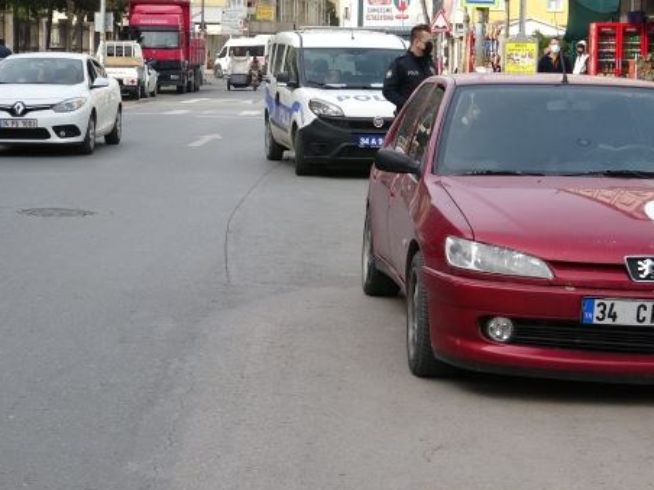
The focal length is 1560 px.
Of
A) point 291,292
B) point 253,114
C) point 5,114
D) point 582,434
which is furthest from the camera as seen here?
point 253,114

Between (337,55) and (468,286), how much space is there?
14431 mm

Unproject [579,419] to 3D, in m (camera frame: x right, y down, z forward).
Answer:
(1.12, 0.78, 6.96)

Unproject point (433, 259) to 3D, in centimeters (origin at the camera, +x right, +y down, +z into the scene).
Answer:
(51, 7, 745)

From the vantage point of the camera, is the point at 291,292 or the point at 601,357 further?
the point at 291,292

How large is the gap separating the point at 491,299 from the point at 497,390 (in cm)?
66

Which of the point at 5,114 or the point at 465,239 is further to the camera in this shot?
the point at 5,114

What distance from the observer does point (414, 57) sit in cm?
1605

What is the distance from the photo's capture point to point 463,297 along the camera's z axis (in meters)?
7.15

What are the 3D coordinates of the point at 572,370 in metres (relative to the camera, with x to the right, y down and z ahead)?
(1.11, 0.57, 7.07)

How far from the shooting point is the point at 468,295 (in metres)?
7.13

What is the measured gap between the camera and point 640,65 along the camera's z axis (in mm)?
24484

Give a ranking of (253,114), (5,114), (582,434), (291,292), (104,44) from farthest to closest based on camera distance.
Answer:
1. (104,44)
2. (253,114)
3. (5,114)
4. (291,292)
5. (582,434)

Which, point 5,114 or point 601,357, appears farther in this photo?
point 5,114

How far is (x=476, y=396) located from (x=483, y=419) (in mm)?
474

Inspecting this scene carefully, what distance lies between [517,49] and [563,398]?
33.0 meters

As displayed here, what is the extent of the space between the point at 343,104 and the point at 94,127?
15.4ft

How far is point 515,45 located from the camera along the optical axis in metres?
39.7

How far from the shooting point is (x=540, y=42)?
47505mm

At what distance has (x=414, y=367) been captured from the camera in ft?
25.4

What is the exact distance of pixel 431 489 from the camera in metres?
5.77

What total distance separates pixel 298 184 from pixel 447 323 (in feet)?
38.6

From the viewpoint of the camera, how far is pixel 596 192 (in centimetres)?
778
